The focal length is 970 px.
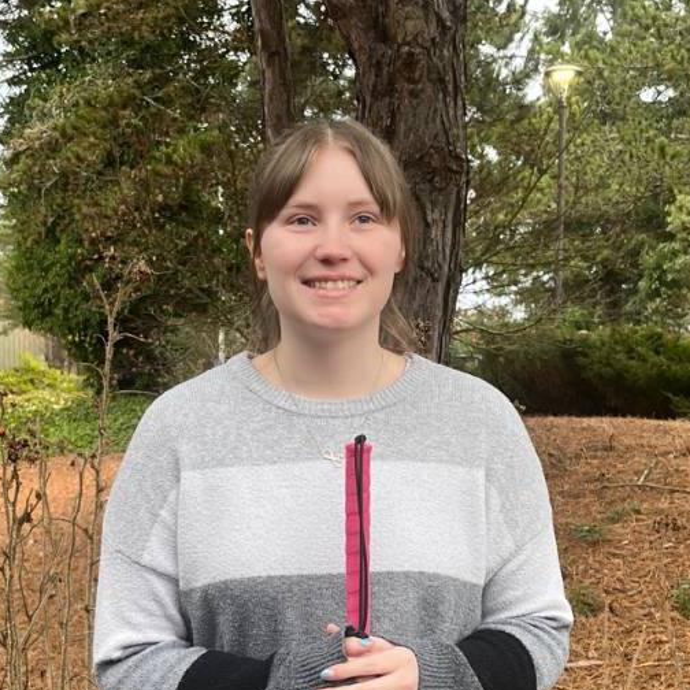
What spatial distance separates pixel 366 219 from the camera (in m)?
1.39

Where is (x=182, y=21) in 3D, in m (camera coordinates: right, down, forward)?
(-1.16, -2.32, 6.94)

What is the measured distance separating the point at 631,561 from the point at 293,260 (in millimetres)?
3559

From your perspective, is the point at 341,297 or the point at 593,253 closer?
the point at 341,297

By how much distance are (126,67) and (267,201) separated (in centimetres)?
840

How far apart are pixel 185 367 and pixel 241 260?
9.44 feet

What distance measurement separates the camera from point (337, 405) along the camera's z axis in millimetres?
1350

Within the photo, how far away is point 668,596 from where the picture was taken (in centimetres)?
391

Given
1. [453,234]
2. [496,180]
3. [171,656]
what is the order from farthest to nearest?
[496,180]
[453,234]
[171,656]

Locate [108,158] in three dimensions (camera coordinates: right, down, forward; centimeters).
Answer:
(-227, -179, 929)

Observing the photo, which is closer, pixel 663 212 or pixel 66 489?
pixel 66 489

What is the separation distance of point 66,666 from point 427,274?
1788 millimetres

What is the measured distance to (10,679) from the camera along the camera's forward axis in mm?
2352

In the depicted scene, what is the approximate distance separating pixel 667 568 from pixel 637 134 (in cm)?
627

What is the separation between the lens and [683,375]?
10.6 meters

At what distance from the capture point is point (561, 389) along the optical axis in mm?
11999

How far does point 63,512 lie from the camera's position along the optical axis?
7.34m

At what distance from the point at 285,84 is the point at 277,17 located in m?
0.30

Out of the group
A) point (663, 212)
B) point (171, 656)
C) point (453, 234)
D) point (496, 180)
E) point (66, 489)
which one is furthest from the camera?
point (663, 212)

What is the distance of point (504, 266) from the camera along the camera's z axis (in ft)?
25.4

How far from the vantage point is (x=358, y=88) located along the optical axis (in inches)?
142

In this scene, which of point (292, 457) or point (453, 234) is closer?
point (292, 457)

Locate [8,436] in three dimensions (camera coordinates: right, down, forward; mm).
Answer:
(-809, 219, 2311)
